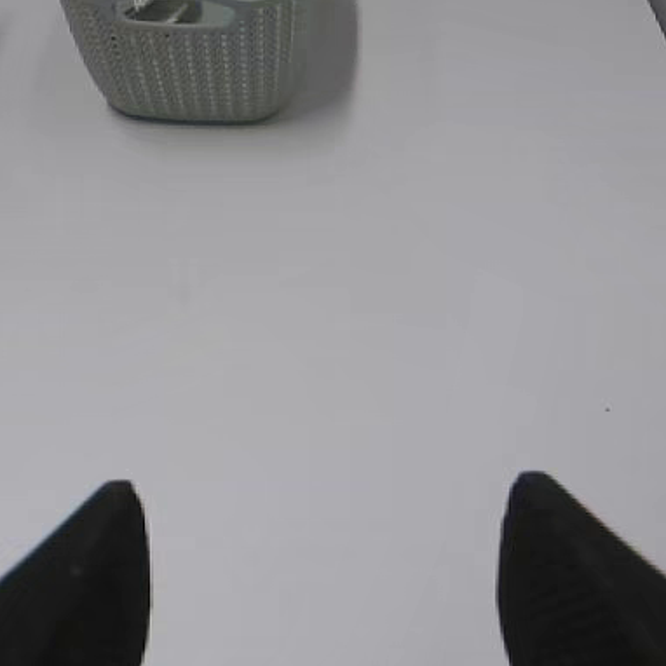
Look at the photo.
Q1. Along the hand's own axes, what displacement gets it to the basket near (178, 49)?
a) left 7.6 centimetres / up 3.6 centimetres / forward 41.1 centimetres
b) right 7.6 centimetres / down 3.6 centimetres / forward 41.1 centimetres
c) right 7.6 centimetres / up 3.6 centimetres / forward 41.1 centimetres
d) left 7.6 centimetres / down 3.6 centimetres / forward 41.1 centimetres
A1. a) left 7.6 centimetres / up 3.6 centimetres / forward 41.1 centimetres

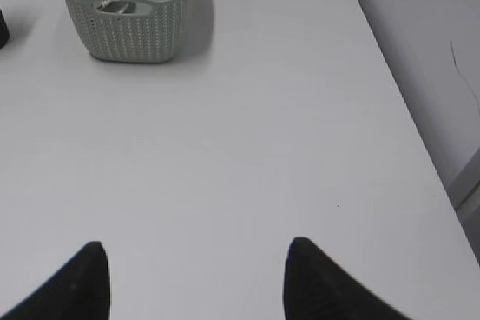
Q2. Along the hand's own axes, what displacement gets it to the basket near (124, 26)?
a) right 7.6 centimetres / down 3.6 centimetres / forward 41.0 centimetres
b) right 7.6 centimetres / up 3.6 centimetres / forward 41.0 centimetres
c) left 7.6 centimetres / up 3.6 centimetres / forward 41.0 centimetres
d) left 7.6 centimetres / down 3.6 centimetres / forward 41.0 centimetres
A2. c) left 7.6 centimetres / up 3.6 centimetres / forward 41.0 centimetres

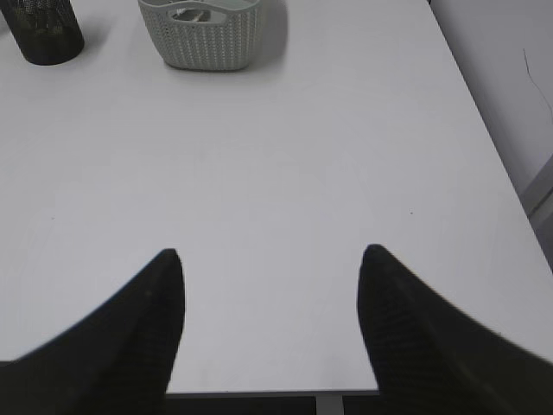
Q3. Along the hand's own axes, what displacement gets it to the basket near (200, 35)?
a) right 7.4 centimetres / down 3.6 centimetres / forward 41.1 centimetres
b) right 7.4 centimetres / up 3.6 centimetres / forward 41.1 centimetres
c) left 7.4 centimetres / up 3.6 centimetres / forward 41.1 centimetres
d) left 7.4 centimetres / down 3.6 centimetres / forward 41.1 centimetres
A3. c) left 7.4 centimetres / up 3.6 centimetres / forward 41.1 centimetres

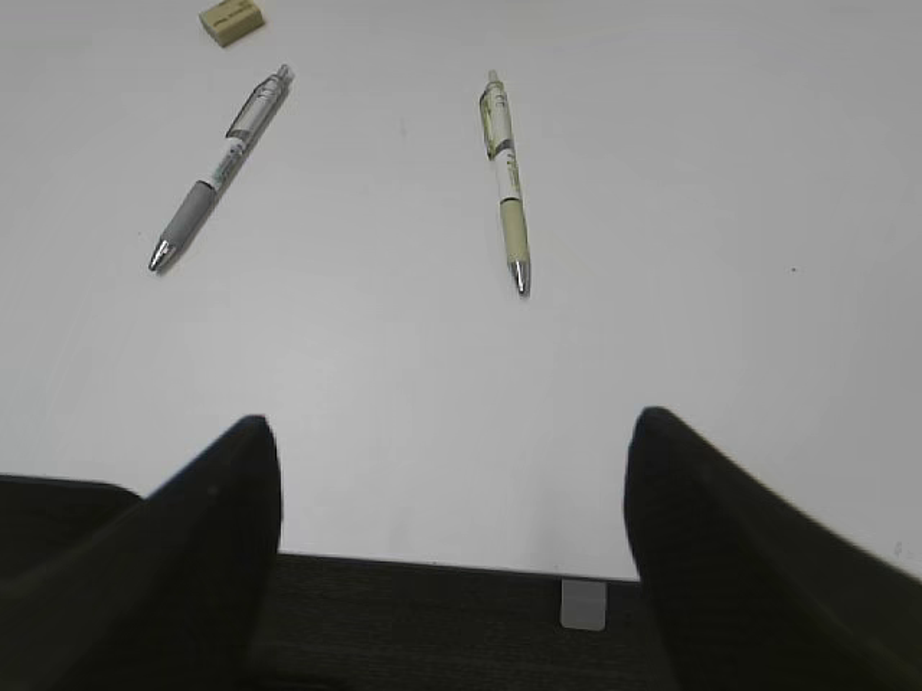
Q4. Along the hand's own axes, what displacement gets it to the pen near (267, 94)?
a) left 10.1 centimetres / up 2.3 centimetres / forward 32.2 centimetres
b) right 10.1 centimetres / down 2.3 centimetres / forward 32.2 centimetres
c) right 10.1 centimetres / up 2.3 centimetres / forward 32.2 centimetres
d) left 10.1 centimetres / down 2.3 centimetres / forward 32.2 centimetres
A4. a) left 10.1 centimetres / up 2.3 centimetres / forward 32.2 centimetres

